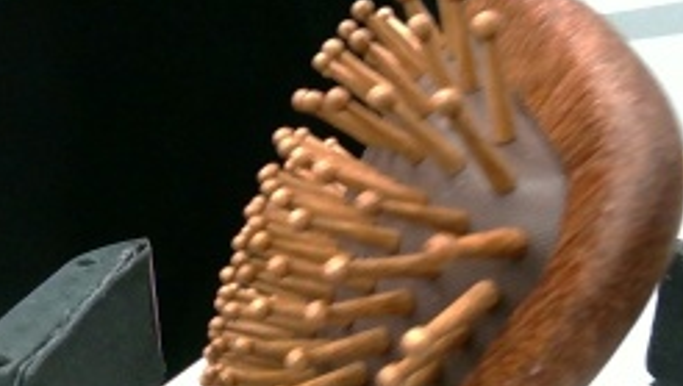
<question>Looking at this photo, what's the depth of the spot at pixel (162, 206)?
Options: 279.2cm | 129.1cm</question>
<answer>129.1cm</answer>
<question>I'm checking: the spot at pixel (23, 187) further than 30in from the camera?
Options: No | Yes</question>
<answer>Yes</answer>
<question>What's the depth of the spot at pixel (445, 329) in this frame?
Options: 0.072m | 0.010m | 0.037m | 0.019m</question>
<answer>0.072m</answer>
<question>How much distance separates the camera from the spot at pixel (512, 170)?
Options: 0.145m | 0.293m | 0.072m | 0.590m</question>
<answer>0.072m</answer>
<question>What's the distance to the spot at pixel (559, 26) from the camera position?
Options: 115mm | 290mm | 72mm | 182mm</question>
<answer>72mm</answer>
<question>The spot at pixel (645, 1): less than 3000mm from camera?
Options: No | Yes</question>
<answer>Yes</answer>
